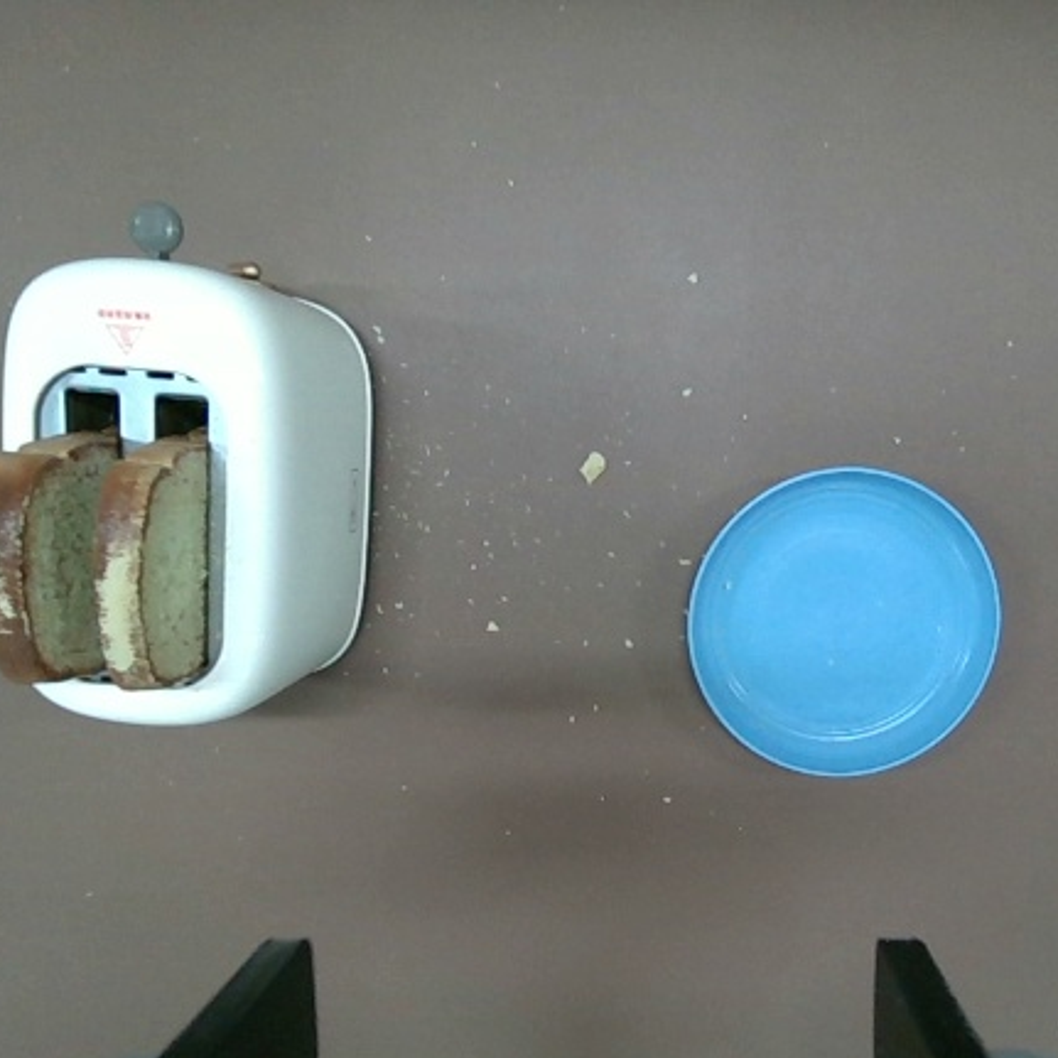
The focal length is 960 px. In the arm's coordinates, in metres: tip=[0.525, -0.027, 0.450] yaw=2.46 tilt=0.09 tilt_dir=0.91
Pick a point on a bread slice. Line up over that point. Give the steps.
Bread slice: pixel (38, 504)
Going straight down, the gripper lands at: (641, 568)
Error right in the image ~ -0.237 m
Error up in the image ~ 0.064 m
Image right, in the arm's axes = (cos(yaw), sin(yaw)) = (cos(2.46), sin(2.46)) = (-0.777, 0.630)
Image up, in the arm's axes = (-sin(yaw), cos(yaw)) = (-0.630, -0.777)
Move = error right * image right + error up * image up = -0.237 * (-0.777, 0.630) + 0.064 * (-0.630, -0.777) = (0.144, -0.199) m
New position = tip + move = (0.525, -0.027) + (0.144, -0.199) = (0.669, -0.226) m
Length of the move = sqrt(0.144**2 + (-0.199)**2) = 0.246 m
Lined up already (within 0.02 m)? 0.246 >= 0.02, so no
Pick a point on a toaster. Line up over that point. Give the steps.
Toaster: pixel (150, 344)
Going straight down, the gripper lands at: (641, 568)
Error right in the image ~ -0.218 m
Error up in the image ~ 0.131 m
Image right, in the arm's axes = (cos(yaw), sin(yaw)) = (cos(2.46), sin(2.46)) = (-0.777, 0.630)
Image up, in the arm's axes = (-sin(yaw), cos(yaw)) = (-0.630, -0.777)
Move = error right * image right + error up * image up = -0.218 * (-0.777, 0.630) + 0.131 * (-0.630, -0.777) = (0.087, -0.239) m
New position = tip + move = (0.525, -0.027) + (0.087, -0.239) = (0.612, -0.266) m
Length of the move = sqrt(0.087**2 + (-0.239)**2) = 0.254 m
Lined up already (within 0.02 m)? 0.254 >= 0.02, so no
